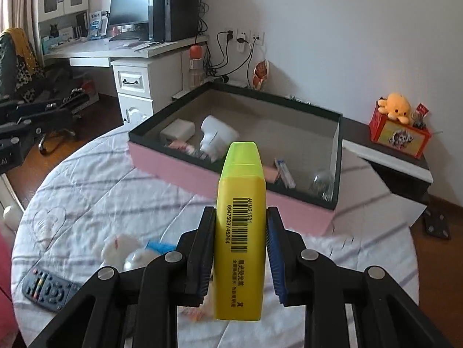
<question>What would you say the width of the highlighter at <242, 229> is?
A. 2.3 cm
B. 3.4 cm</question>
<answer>A</answer>
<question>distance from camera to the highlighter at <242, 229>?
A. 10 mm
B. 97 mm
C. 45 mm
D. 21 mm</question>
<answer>B</answer>
